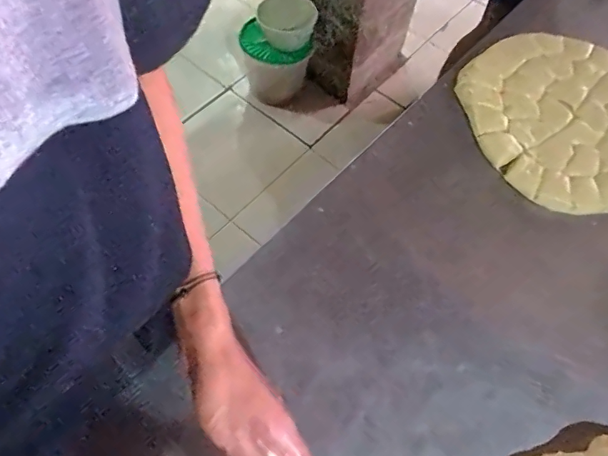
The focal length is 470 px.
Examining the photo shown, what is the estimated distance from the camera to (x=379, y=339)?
0.548 m

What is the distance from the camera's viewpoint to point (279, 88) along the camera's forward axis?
1.828 meters

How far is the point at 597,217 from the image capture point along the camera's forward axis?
644 millimetres

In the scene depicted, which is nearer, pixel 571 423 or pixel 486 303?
pixel 571 423

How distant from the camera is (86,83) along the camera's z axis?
24.4 centimetres

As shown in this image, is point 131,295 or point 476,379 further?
point 476,379

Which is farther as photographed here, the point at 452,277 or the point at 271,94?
the point at 271,94

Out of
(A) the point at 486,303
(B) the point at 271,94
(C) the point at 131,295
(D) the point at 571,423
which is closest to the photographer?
(C) the point at 131,295

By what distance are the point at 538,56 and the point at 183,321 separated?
0.719 m

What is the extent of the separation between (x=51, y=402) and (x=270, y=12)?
157.0 centimetres

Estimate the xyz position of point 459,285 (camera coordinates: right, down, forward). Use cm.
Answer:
(20.3, 7.5, 60.5)

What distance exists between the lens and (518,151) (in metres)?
0.662

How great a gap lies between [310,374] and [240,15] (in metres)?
1.515

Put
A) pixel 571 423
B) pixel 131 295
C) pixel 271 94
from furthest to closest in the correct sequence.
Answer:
pixel 271 94 > pixel 571 423 > pixel 131 295

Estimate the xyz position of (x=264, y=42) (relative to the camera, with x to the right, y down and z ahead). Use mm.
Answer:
(-137, -659, 1675)

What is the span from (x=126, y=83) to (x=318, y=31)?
4.803ft

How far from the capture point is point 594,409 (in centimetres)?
50.1

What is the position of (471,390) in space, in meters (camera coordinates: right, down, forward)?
(0.187, 0.181, 0.517)

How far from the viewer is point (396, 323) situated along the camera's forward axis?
1.836 feet

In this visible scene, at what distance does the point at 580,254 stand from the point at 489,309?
164mm

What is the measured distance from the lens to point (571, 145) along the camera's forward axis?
2.216 ft

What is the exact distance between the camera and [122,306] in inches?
13.08

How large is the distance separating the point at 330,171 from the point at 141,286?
1456mm
